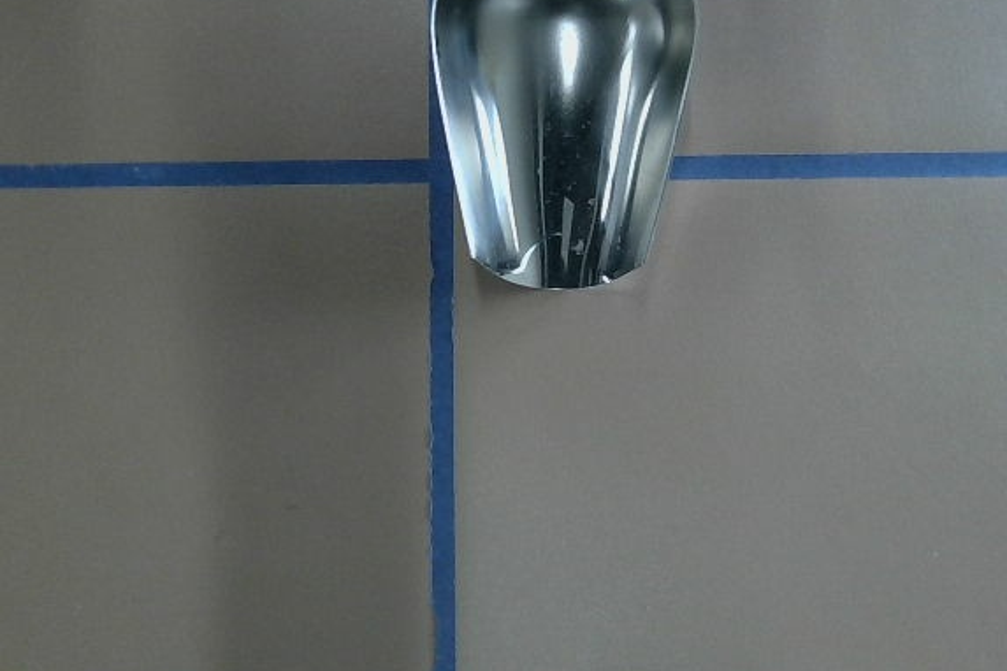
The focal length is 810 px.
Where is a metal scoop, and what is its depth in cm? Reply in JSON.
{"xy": [563, 92], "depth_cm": 30.4}
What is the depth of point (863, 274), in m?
0.335
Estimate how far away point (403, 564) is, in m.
0.335
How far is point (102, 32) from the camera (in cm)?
33.7
